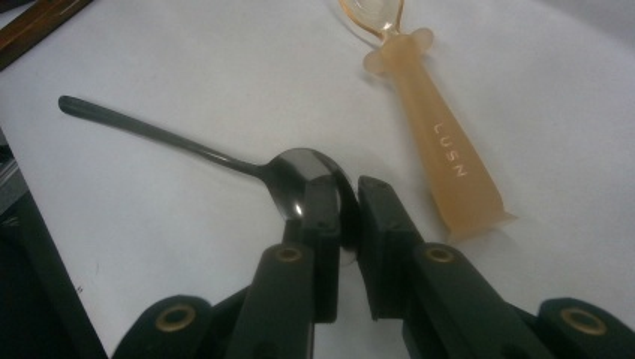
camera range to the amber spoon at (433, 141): 0.109 m
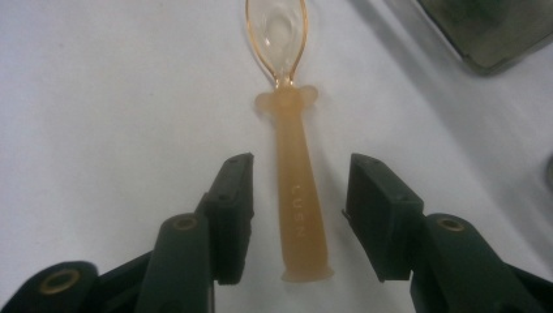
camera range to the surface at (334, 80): 0.132 m
